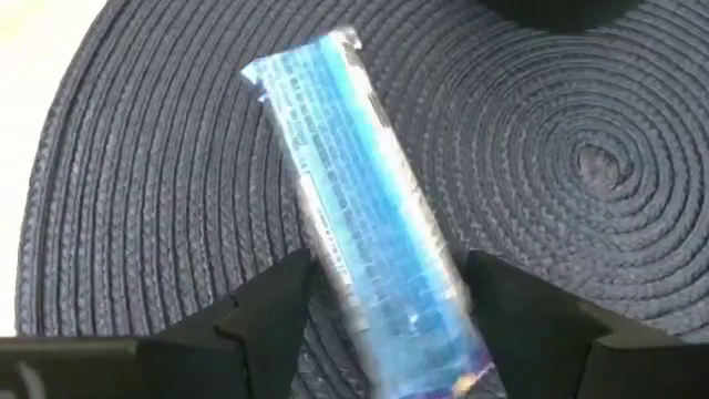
**Question:** How much farther than pixel (x=480, y=311) is pixel (x=564, y=135) from the camera? Give it in centimetres. Return JSON.
**Answer:** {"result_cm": 3.0}

**Question:** What depth does the camera see pixel (x=546, y=203) at? Give it in centimetres. Return JSON.
**Answer:** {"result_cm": 11.9}

**Question:** Give me the range from the camera to pixel (x=239, y=22). Give it in centimetres. Return JSON.
**Answer:** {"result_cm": 13.6}

